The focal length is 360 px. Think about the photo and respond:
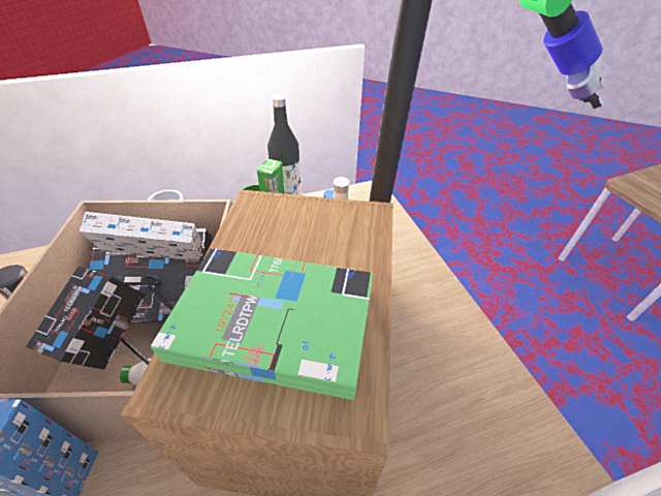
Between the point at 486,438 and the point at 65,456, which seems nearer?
the point at 65,456

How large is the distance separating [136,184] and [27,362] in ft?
2.022

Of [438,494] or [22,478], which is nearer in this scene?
[22,478]

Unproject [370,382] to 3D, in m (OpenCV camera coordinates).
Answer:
(0.039, 0.133, 0.357)

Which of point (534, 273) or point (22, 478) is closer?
point (22, 478)

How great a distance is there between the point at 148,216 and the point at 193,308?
462mm

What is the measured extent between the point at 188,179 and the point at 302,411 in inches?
37.40

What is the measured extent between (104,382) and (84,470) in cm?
14.4

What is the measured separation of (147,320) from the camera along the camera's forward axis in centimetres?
66.7

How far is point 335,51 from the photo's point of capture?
0.997m

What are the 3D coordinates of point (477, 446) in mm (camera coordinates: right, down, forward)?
(233, 315, 570)

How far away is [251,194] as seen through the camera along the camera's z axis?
22.48 inches

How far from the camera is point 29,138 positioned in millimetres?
897

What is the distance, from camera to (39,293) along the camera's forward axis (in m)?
0.612

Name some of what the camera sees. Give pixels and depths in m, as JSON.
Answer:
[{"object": "box", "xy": [87, 319], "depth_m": 0.482}, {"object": "book", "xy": [271, 322], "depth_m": 0.370}, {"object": "bottle", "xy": [285, 147], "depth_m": 0.832}]

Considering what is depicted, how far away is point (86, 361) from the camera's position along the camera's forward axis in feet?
1.626

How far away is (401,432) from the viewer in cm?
58.4

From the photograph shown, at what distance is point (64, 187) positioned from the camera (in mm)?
1005
